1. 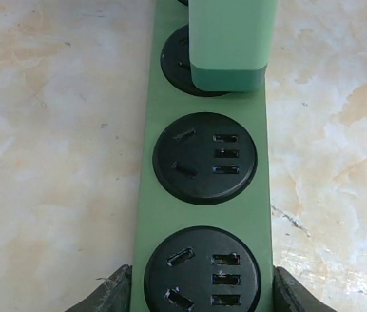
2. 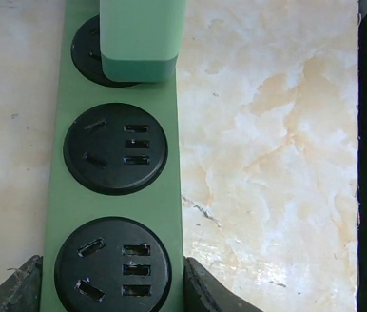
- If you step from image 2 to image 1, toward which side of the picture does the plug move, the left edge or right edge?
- Right edge.
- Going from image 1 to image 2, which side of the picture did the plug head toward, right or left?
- Left.
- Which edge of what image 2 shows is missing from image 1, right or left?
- Right.
